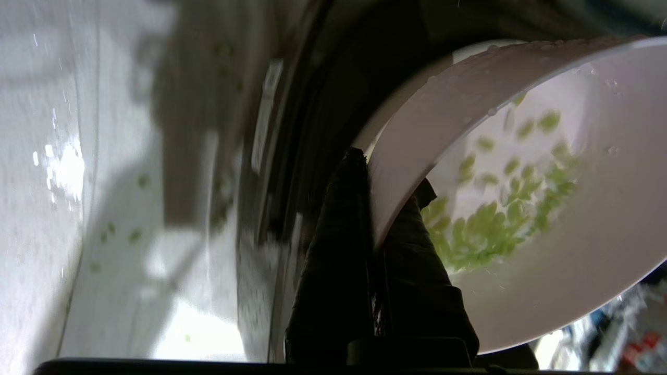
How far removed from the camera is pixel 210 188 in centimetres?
31.6

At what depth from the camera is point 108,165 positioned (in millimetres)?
272

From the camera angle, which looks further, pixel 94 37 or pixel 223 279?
pixel 223 279

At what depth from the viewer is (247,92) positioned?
11.52 inches

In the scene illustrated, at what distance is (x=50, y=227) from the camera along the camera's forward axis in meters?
0.266

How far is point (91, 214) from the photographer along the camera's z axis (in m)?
0.277

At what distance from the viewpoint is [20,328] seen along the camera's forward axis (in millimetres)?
277

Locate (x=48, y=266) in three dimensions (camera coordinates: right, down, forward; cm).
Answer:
(-24.2, 6.2, 27.4)

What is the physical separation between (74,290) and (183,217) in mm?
110

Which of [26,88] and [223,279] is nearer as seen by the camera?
[26,88]

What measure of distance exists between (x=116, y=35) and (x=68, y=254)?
0.184 m

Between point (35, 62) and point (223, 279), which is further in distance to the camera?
point (223, 279)

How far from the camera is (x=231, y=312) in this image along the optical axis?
1.213 feet

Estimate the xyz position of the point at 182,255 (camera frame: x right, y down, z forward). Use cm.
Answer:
(-15.1, 6.1, 32.3)

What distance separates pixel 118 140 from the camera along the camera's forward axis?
270 millimetres

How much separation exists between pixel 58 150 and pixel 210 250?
15.0 cm

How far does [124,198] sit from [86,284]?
8.6cm

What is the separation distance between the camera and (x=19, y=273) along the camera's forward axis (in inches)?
10.47

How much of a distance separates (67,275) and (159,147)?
0.447 feet

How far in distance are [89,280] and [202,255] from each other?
96 millimetres

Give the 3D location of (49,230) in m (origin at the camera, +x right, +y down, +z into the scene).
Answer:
(-0.233, 0.031, 0.266)
